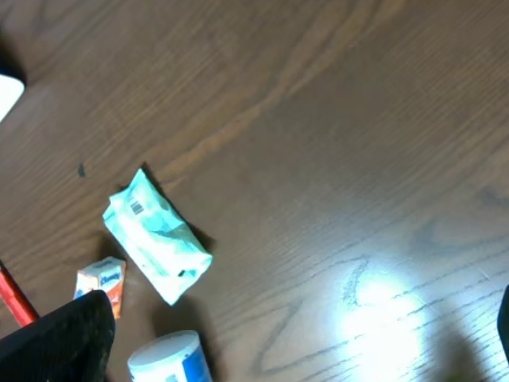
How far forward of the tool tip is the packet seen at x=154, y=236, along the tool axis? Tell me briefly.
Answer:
About 27.6 cm along the axis.
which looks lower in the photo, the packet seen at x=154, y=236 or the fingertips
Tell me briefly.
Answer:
In the photo, the fingertips appear lower than the packet seen at x=154, y=236.
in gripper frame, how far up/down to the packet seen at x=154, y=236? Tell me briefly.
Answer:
You'd move 15.2 cm down.
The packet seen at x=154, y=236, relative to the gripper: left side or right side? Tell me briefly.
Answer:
Left for the packet seen at x=154, y=236.
